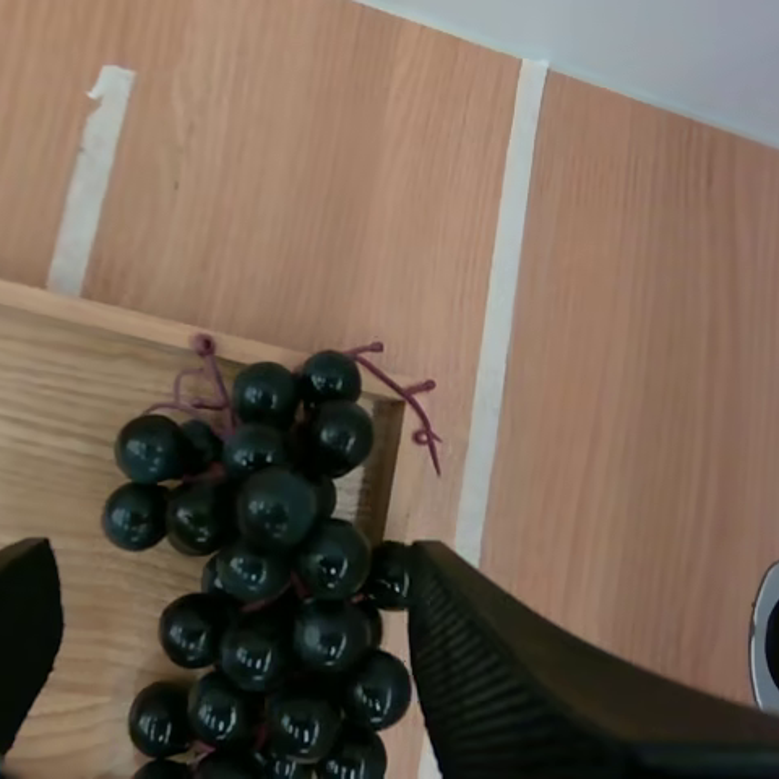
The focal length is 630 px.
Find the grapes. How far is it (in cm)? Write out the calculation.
Location: (276, 505)
Endpoints: (247, 536), (306, 480)
Apparent span = sqrt((306 - 247)**2 + (536 - 480)**2) = 81 px
Real span ~ 2.1 cm
Depth = focal length * real span / apparent span = 630 * 2.1 / 81 = 16.3 cm
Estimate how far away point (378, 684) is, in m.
0.173
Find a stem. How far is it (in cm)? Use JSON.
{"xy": [203, 344], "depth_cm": 20.3}
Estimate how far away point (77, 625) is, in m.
0.204
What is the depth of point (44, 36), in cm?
22.7
